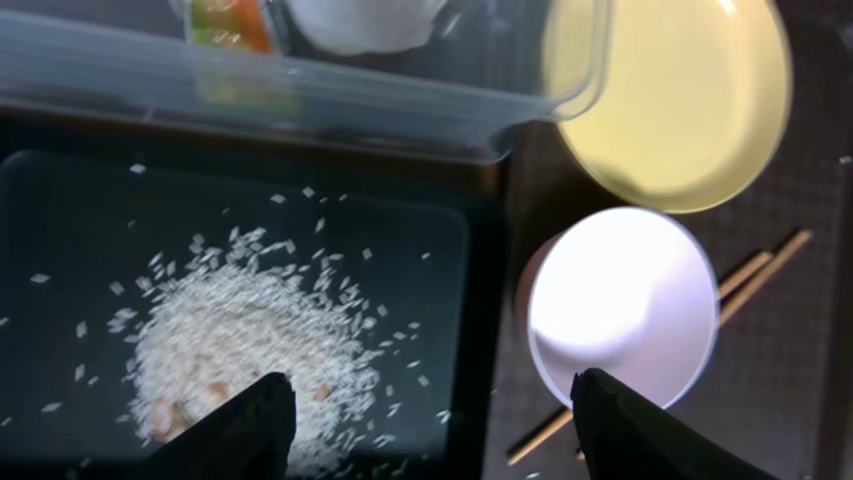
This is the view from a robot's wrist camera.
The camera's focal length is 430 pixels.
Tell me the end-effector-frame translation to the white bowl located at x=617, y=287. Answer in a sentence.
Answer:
Measured from the fingertips in the gripper frame, the white bowl located at x=617, y=287 lies 4.9 inches right, 3.2 inches down and 6.7 inches forward.
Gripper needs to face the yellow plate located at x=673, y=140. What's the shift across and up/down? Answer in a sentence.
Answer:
To line the gripper up with the yellow plate located at x=673, y=140, it should move 6.7 inches right and 0.1 inches up.
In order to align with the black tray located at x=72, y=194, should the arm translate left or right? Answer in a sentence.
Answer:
Measured against the claw, the black tray located at x=72, y=194 lies left.
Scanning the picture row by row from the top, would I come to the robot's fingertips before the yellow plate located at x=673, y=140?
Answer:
No.
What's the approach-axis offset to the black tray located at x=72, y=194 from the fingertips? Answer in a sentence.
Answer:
The forward offset of the black tray located at x=72, y=194 from the gripper's fingertips along the gripper's pointing direction is 5.4 inches.
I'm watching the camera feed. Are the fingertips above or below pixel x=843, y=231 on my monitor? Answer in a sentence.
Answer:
The fingertips appear below pixel x=843, y=231 in the shot.
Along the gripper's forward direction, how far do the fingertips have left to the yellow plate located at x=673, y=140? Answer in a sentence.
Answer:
The along-axis distance from the fingertips to the yellow plate located at x=673, y=140 works out to 9.0 inches.
